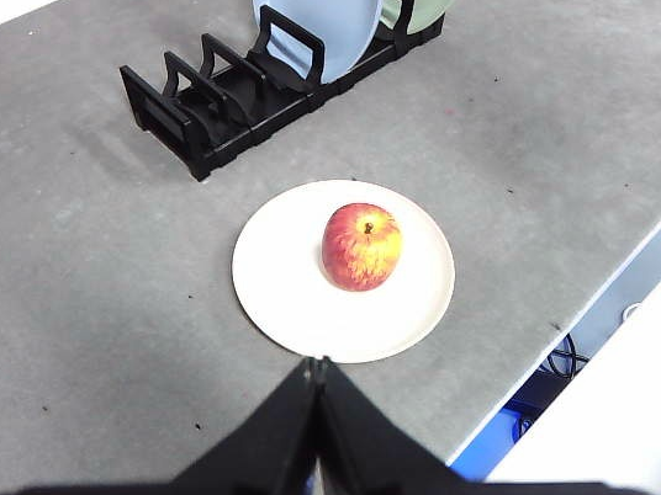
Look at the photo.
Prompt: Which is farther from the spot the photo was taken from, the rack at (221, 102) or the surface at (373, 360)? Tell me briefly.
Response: I'd go with the rack at (221, 102).

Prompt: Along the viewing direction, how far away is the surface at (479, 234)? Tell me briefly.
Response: That's 0.559 m.

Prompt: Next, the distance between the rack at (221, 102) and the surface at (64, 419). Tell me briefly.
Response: I get 0.327 m.

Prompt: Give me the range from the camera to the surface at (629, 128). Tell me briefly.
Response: The depth is 0.652 m.

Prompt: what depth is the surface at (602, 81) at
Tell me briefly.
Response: It's about 0.702 m away.

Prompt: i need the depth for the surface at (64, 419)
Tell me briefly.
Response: About 0.437 m from the camera.

